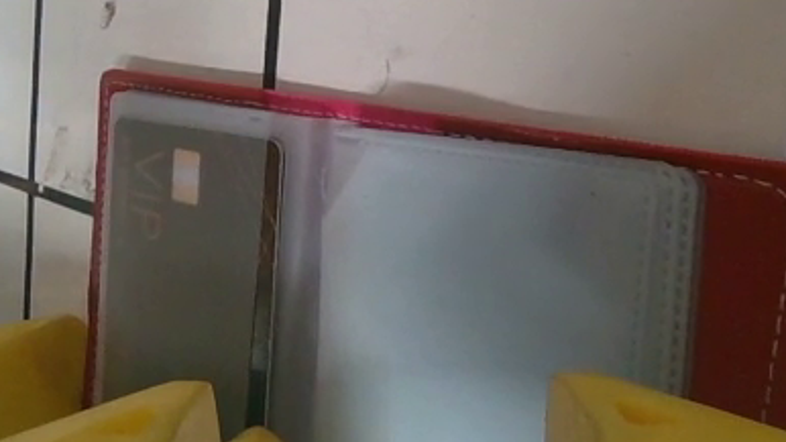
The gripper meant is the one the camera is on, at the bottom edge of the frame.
- Are my fingertips within 7 cm of the dark credit card @ (188, 273)?
1: Yes 2: No
- 2: No
